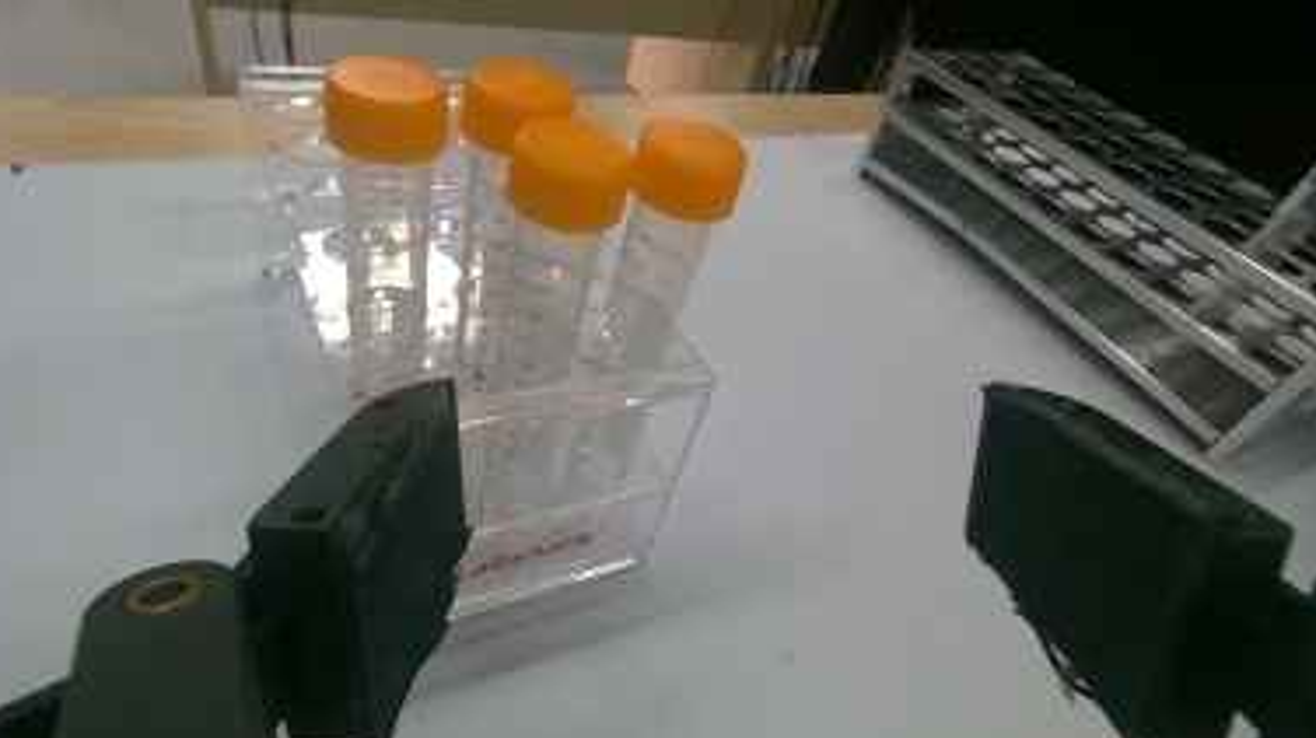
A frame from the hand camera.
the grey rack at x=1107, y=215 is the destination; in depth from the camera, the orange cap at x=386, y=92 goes farther
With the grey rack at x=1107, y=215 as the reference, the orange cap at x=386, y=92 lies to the left in the picture.
